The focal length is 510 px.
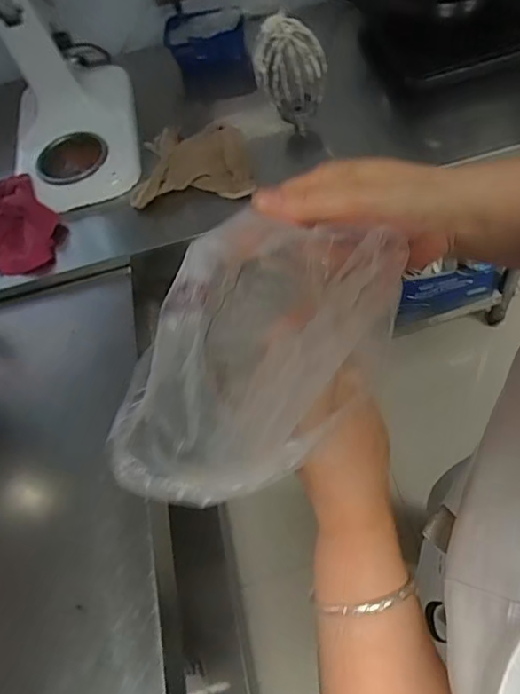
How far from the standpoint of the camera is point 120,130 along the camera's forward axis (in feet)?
3.286

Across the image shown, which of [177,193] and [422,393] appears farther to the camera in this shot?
[422,393]

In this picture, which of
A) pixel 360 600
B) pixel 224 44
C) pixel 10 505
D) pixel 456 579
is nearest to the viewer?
pixel 456 579

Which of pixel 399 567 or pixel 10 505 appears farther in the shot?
pixel 10 505

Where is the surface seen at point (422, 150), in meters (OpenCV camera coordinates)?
(0.413, -0.496, 1.219)

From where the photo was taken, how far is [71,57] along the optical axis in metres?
0.985

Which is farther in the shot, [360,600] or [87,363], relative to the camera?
[87,363]

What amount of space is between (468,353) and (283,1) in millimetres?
1115

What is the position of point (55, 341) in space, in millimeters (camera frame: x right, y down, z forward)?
(-331, -11, 893)

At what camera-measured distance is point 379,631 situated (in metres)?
0.275

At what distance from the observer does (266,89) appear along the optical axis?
89.0cm

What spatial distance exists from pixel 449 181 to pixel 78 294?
2.408ft

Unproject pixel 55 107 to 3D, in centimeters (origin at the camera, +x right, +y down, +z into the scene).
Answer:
(-37.0, -44.4, 98.4)

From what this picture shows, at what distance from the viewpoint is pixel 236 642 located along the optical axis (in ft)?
3.780

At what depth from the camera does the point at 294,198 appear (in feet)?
0.911

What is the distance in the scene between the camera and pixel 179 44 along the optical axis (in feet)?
3.592

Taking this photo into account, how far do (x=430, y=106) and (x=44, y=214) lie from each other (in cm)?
75.8

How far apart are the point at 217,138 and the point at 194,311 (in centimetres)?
80.1

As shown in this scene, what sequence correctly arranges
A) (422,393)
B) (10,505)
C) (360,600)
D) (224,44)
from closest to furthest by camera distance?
(360,600)
(10,505)
(224,44)
(422,393)

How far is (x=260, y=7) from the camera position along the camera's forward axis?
113.6cm

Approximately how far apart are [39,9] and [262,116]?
0.535 meters

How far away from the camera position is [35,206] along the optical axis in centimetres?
92.6

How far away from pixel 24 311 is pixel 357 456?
30.10 inches
